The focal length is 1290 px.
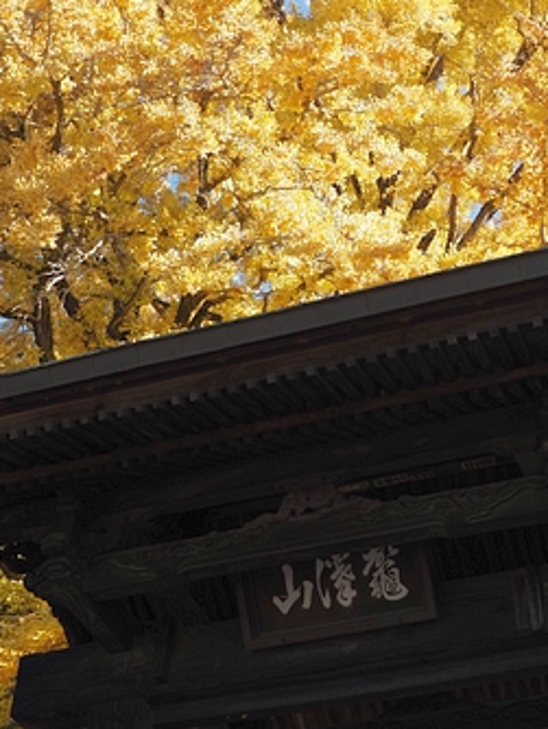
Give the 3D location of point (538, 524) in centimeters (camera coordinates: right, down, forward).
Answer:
(178, 108, 861)

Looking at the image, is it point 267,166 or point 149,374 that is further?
point 267,166

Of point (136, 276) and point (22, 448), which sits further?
point (136, 276)

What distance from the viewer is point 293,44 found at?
47.6 feet

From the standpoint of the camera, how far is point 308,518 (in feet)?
27.6

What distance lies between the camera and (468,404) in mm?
8157

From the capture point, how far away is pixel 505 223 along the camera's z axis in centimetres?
1491

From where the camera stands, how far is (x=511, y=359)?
781cm

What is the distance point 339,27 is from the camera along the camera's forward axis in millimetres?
14591

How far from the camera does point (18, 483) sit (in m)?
8.99

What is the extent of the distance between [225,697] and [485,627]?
1.80 m

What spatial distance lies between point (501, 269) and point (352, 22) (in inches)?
315

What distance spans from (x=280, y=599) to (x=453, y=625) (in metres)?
1.18

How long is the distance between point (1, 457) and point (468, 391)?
3.18 m

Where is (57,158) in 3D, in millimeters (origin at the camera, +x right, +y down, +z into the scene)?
(-2191, -2096, 13316)

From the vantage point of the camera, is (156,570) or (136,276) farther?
(136,276)

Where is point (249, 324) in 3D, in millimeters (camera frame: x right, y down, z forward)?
(-143, -245, 7888)

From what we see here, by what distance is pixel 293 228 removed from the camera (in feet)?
42.6

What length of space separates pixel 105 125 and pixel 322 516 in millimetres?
6700

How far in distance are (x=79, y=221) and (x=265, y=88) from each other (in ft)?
8.45

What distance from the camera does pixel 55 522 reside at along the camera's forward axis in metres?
8.99
